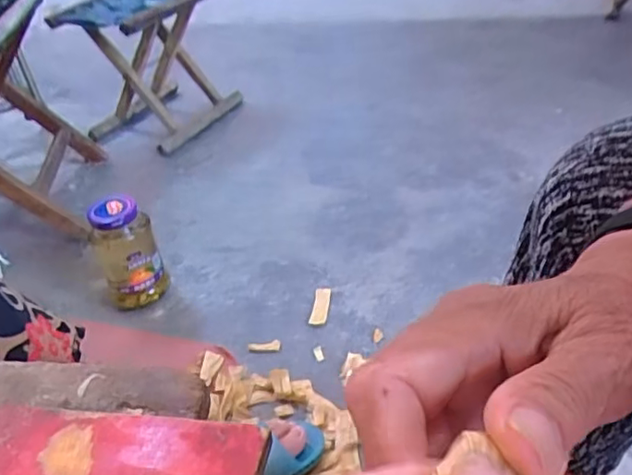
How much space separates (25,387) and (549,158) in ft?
3.896

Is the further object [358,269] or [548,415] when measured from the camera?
[358,269]

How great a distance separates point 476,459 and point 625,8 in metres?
2.594

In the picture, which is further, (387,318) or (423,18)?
(423,18)

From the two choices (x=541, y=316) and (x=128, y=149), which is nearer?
(x=541, y=316)

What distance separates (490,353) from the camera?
6.39 inches

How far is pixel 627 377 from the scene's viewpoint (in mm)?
158

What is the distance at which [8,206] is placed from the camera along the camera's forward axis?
1236 mm

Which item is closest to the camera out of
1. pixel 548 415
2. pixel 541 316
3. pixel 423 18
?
pixel 548 415

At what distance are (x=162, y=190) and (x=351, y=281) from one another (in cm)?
49.2

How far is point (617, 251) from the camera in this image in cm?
21.4

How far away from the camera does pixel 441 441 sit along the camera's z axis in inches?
6.46

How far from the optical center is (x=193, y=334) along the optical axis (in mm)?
924

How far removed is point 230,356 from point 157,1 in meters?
0.865

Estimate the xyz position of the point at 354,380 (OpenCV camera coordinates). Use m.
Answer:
(0.010, 0.037, 0.156)

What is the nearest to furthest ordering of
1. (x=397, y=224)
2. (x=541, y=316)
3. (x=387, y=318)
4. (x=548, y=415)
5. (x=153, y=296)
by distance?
(x=548, y=415) < (x=541, y=316) < (x=387, y=318) < (x=153, y=296) < (x=397, y=224)

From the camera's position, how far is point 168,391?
280 mm

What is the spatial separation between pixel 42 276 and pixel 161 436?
94.2 cm

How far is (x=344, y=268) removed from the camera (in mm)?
1028

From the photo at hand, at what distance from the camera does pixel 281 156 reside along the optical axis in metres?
1.362

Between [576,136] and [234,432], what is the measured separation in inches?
53.89

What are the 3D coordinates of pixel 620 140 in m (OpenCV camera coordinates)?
(0.173, -0.055, 0.338)

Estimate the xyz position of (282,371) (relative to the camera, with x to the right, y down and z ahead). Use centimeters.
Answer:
(-4.6, 18.4, 83.0)
